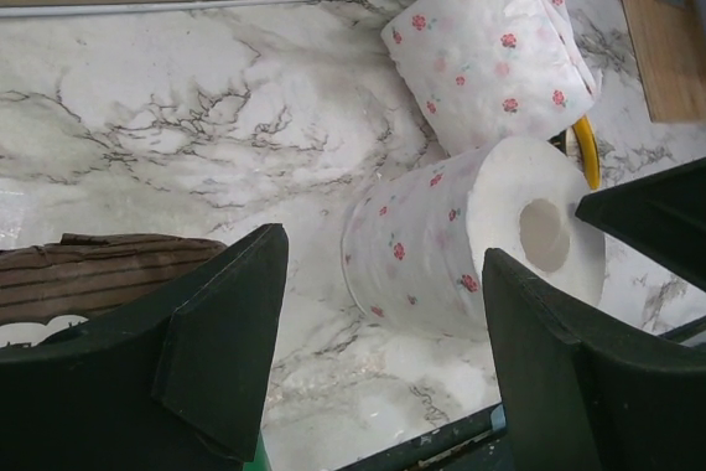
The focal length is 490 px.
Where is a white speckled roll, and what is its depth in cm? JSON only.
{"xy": [416, 239], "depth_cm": 24.5}
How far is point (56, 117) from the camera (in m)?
0.228
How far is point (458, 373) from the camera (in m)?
0.345
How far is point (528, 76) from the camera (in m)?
0.297
